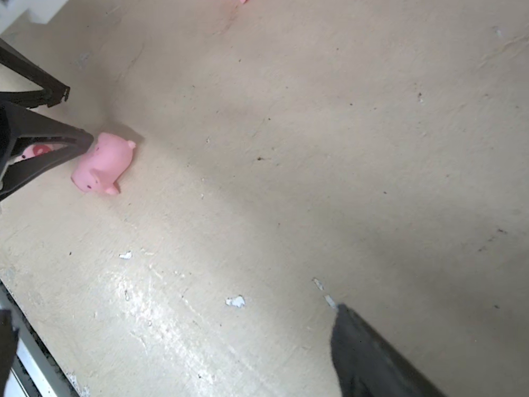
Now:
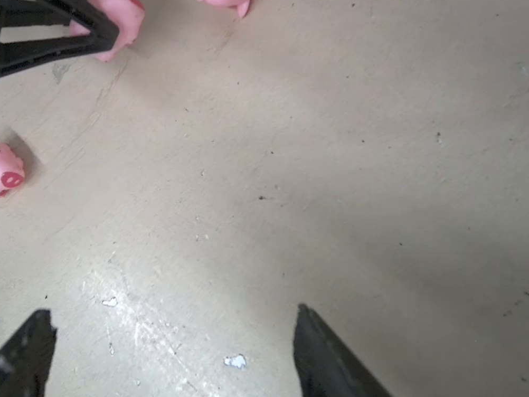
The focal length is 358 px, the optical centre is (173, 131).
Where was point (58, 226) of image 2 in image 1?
[81, 192]
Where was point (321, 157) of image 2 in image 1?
[313, 120]
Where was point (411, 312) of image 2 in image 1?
[393, 251]
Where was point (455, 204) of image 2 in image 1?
[435, 154]
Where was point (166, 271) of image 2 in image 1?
[175, 226]
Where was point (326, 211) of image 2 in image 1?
[317, 167]
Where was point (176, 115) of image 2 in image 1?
[185, 92]
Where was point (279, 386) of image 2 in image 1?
[274, 322]
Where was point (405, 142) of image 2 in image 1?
[389, 103]
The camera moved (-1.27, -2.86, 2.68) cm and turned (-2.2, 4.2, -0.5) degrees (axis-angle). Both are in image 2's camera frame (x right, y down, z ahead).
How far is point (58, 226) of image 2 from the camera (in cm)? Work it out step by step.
Same point in image 1: (81, 192)
Lens distortion: small, but non-square pixels can throw off triangulation
Depth ≈ 25.0 cm
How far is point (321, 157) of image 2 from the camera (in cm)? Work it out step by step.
Same point in image 1: (313, 120)
Lens distortion: small
Without the rotation = (313, 120) rotated by (2.2, -4.2, 0.5) degrees = (284, 108)
Disparity in y = 108 - 157 = -49 px
Pixels from centre = 108 - 131 = -23 px
Depth = (focal length · move down - pixels from centre · move ahead) / disparity = (358 · (-2.86) - (-23) · 2.68) / (-49) = (-1023.88 - (-61.64)) / (-49) = -962.24 / (-49) = 19.6 cm
